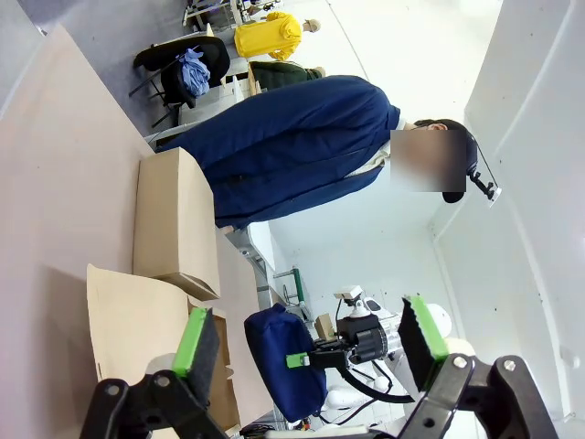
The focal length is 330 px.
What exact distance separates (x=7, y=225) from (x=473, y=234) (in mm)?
3788

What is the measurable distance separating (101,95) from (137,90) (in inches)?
75.24

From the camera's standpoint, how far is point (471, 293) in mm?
3366

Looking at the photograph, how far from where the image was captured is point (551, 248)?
201.9cm

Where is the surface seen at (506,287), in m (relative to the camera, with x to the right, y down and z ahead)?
(2.048, 0.604, 2.667)

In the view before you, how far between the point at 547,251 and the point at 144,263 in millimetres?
2775

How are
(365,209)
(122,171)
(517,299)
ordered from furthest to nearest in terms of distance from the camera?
(365,209), (517,299), (122,171)

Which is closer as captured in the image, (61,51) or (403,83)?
(61,51)

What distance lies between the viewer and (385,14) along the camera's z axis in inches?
109.16

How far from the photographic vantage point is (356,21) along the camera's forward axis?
9.442 ft

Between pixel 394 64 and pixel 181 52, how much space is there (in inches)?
85.65

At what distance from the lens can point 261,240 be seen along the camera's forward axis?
1.966m

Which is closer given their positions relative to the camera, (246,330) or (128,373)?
(128,373)

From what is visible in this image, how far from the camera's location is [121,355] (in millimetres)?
302

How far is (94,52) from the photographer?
155.4 centimetres

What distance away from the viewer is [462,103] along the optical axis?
10.744ft

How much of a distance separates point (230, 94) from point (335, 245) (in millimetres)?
2350

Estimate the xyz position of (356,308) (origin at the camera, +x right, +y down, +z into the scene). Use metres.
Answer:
(0.120, 0.158, 0.603)

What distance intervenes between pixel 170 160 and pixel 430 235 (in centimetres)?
401.2

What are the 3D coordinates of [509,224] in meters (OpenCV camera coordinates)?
(1.997, 0.001, 2.596)

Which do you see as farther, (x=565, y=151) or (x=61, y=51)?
(x=565, y=151)

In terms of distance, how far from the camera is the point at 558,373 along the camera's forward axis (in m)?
1.827

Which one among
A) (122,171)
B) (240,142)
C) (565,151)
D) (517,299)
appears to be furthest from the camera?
(517,299)
